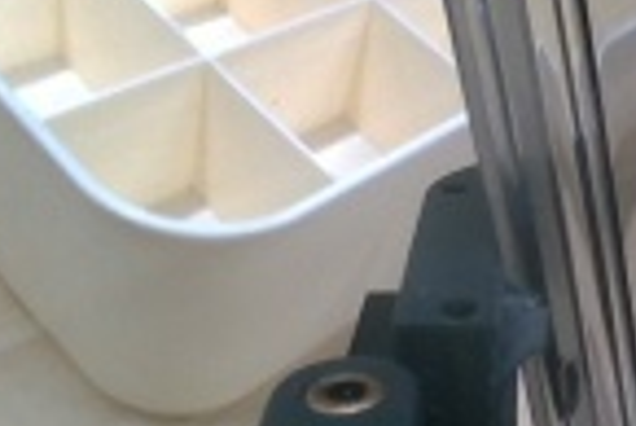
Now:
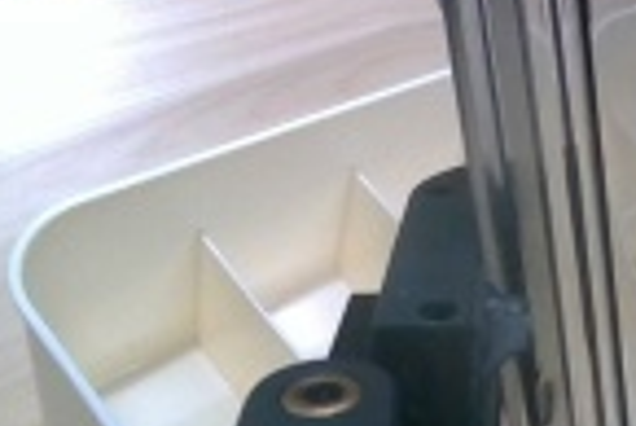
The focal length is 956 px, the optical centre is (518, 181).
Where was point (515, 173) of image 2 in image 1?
moved
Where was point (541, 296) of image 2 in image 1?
moved
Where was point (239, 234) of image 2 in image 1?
out of view
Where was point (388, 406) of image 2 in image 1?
on the gripper
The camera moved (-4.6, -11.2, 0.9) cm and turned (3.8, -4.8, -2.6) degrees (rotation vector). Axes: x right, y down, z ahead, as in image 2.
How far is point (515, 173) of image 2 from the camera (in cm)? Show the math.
In image 1: it moved, so can't triangulate
Depth ≈ 8.7 cm
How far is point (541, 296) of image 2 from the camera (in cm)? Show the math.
In image 1: it moved, so can't triangulate
Depth ≈ 9.1 cm
